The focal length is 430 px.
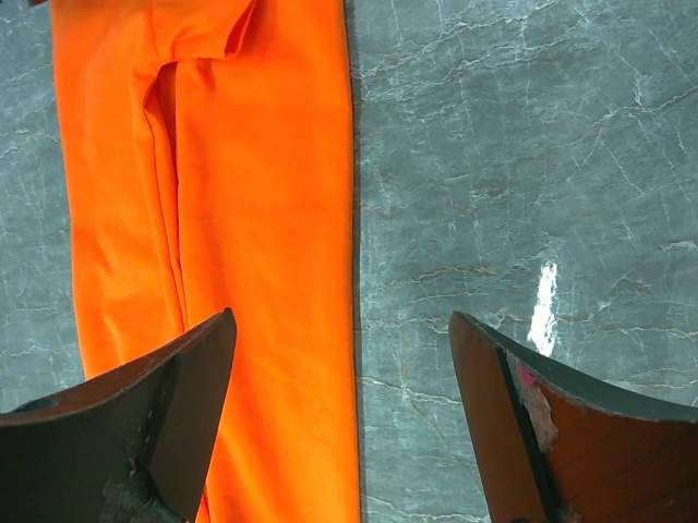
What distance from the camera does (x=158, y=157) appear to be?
25.3 centimetres

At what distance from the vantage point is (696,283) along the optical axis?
19.3 cm

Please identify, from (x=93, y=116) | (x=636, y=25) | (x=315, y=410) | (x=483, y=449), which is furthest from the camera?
(x=93, y=116)

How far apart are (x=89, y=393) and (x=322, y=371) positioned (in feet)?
0.580

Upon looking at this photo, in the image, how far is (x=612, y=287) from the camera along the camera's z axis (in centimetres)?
20.4

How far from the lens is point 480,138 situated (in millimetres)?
218

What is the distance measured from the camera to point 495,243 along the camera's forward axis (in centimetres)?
22.0

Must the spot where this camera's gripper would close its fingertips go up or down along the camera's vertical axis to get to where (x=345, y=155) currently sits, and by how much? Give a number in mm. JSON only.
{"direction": "up", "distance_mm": 80}

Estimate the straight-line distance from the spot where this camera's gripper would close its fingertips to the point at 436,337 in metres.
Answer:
0.101

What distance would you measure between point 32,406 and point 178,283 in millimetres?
196

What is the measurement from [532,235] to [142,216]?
0.231 m

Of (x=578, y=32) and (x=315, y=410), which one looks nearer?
(x=578, y=32)

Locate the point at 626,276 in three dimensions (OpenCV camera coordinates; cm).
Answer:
(13.4, 0.7, 20.2)

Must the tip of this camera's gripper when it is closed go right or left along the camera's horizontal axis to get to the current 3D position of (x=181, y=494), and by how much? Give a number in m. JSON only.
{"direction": "left", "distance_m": 0.037}

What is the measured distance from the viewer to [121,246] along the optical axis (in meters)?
0.282

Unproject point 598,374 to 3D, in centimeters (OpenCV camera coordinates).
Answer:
(12.5, 5.5, 20.9)

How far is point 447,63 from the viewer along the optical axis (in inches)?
8.64

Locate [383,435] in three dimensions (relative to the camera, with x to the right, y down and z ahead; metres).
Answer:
(0.021, 0.101, 0.248)

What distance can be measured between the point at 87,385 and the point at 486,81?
213mm

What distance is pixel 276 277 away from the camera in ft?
0.829

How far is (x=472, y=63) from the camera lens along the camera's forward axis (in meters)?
0.216

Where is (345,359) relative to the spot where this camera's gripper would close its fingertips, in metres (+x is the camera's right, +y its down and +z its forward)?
(0.001, 0.035, 0.097)

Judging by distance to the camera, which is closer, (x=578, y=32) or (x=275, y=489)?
(x=578, y=32)

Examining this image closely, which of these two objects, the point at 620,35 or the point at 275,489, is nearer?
the point at 620,35

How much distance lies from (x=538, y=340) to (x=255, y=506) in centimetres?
19.7

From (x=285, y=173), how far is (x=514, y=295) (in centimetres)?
14.2

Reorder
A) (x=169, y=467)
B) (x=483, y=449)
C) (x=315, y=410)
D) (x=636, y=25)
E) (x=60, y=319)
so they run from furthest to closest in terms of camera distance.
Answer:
1. (x=60, y=319)
2. (x=315, y=410)
3. (x=636, y=25)
4. (x=483, y=449)
5. (x=169, y=467)
